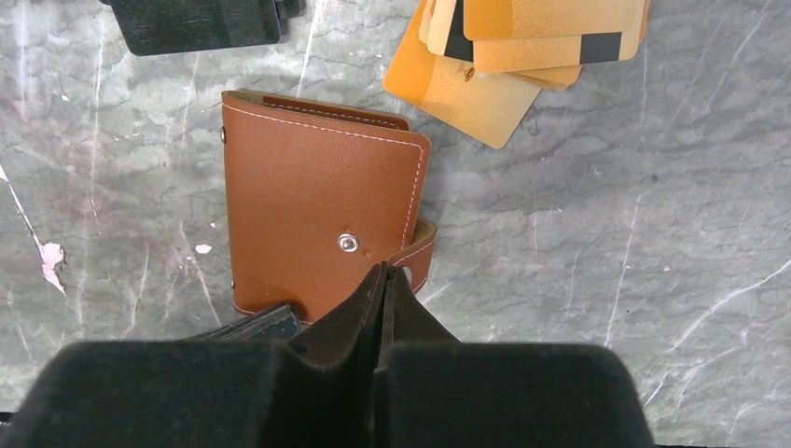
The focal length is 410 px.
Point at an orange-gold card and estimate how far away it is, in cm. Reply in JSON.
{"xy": [478, 102], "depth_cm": 15.4}
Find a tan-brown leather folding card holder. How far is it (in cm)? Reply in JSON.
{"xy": [327, 161], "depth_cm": 15.1}
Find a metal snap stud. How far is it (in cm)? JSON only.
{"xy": [347, 240], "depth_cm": 16.8}
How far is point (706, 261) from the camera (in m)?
0.185
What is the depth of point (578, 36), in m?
0.132
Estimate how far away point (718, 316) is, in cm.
19.9
